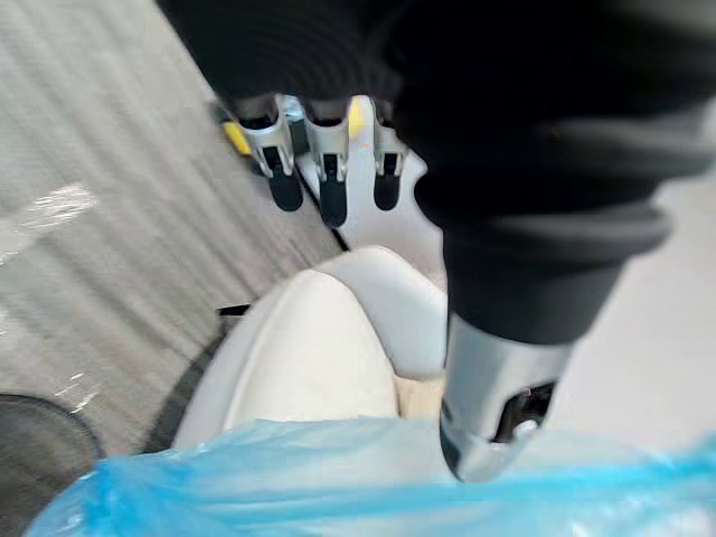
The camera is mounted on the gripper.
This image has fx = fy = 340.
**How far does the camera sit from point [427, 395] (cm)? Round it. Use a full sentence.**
The z-distance from the camera to point [427, 395] is 87 centimeters.

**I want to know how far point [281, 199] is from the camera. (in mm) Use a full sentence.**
From the lens, point [281, 199] is about 181 millimeters away.

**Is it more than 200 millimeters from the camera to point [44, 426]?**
Yes.

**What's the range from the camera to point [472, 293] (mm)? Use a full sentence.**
Point [472, 293] sits 61 millimeters from the camera.

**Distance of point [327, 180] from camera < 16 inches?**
Yes.

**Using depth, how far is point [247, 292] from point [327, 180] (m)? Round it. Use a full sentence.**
From point [247, 292] to point [327, 180] it is 1.00 meters.

